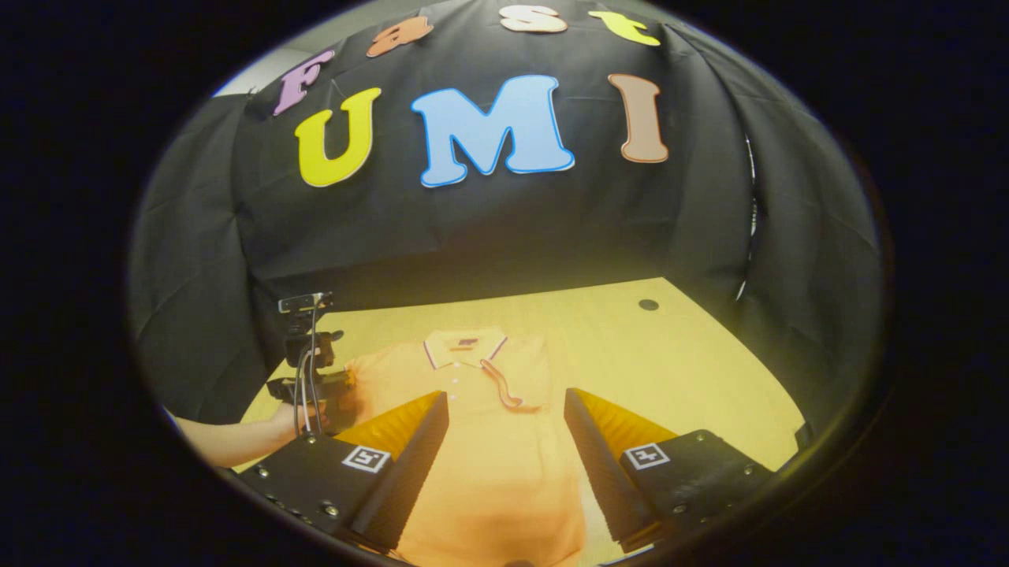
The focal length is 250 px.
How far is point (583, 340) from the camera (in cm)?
48.4
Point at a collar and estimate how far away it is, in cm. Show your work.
Location: (463, 345)
Edge pixels: (425, 351), (502, 346)
Span in the image = √((502 − 425)² + (351 − 346)²) = 77 px
True span ≈ 15.6 cm
Distance = focal length × true span ÷ span in the image = 250 × 15.6 ÷ 77 = 50.6 cm
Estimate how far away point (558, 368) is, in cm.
42.3
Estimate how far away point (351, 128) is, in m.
0.426
